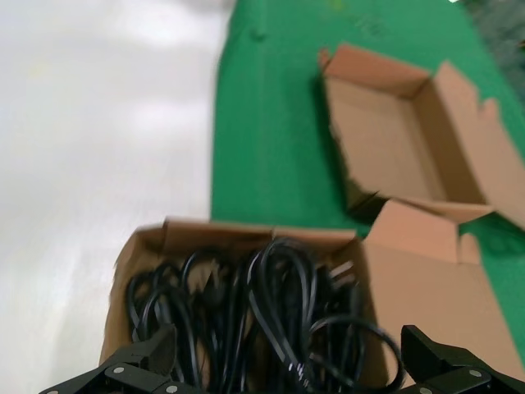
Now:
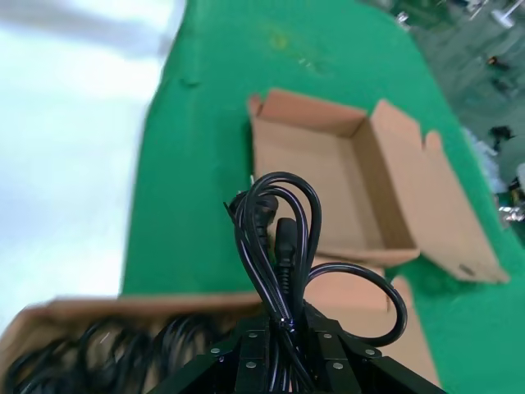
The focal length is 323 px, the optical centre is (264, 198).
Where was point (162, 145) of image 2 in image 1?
[235, 94]
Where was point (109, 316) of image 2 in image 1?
[209, 246]
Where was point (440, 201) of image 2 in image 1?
[501, 166]
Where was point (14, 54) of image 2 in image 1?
[90, 0]
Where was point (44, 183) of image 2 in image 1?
[131, 122]
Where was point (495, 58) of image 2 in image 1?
out of view
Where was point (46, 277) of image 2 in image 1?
[141, 209]
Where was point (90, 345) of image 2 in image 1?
[190, 273]
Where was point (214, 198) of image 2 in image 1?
[288, 147]
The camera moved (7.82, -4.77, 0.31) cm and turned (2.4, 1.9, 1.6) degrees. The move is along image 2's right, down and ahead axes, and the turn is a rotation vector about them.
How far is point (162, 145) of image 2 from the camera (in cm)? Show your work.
Match in image 1: (235, 94)
Lens distortion: small
Without the rotation = (235, 94) rotated by (-2.4, -1.9, -1.6) degrees = (222, 109)
Parallax in x = 222 - 162 = 60 px
Pixels from centre = 222 - 264 = -42 px
Depth = (focal length × move right - pixels from centre × move ahead) / parallax = (323 × 7.82 - (-42) × 0.31) / 60 = (2525.86 - (-13.02)) / 60 = 2538.88 / 60 = 42.3 cm
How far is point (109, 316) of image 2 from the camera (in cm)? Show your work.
Match in image 1: (209, 246)
Lens distortion: small
Without the rotation = (209, 246) rotated by (-2.4, -1.9, -1.6) degrees = (199, 262)
Parallax in x = 199 - 109 = 90 px
Pixels from centre = 199 - 264 = -65 px
Depth = (focal length × move right - pixels from centre × move ahead) / parallax = (323 × 7.82 - (-65) × 0.31) / 90 = (2525.86 - (-20.15)) / 90 = 2546.01 / 90 = 28.3 cm
